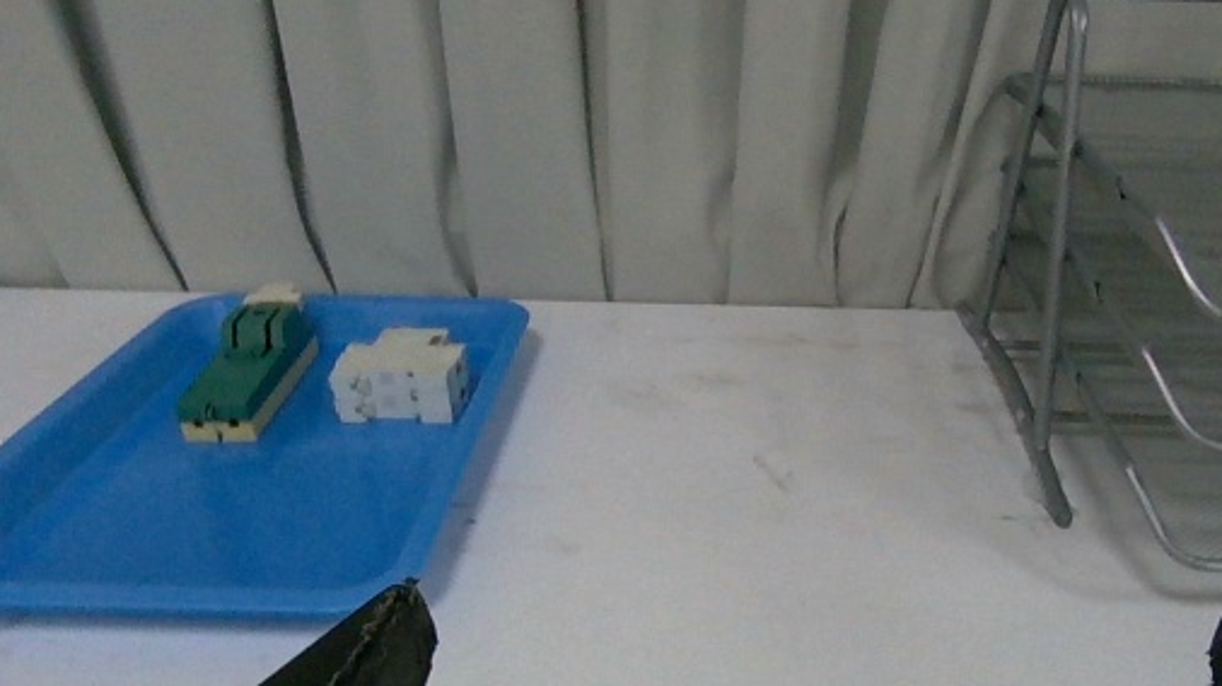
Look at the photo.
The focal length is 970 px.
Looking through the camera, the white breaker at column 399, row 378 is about 60.0cm away.
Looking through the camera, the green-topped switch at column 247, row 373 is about 60.9cm away.
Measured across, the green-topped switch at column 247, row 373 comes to 5.4cm.
